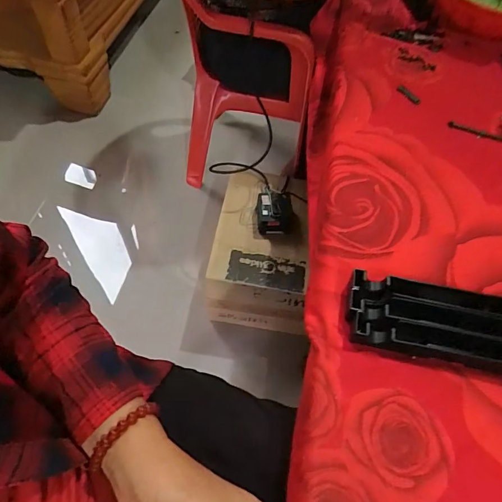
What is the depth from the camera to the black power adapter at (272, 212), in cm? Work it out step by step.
Opposite edges: (274, 191), (274, 234)
Real size across the line of sight ≈ 9.4 cm
Size in the image = 234 − 191 = 43 px
Focal length ≈ 400 px
Depth = focal length × real size ÷ size in the image = 400 × 9.4 ÷ 43 = 87.4 cm
